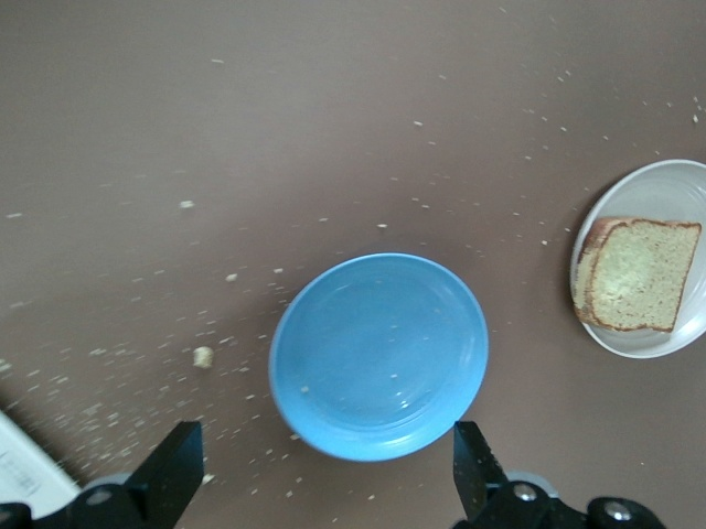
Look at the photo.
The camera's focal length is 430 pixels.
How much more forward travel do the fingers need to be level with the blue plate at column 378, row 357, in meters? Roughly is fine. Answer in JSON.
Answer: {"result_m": 0.23}
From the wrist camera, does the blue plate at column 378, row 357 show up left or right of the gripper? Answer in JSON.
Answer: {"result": "right"}
